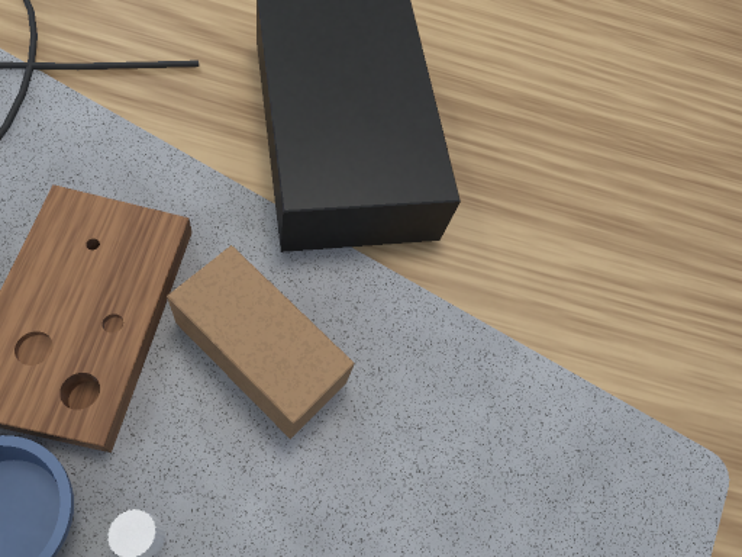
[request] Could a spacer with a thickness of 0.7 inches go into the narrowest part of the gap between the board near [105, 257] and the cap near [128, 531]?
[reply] Yep
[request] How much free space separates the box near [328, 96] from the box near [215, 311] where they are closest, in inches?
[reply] 1.1
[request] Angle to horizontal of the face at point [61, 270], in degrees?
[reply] 0
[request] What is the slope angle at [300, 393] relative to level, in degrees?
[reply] 0
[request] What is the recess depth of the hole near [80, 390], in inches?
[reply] 0.6
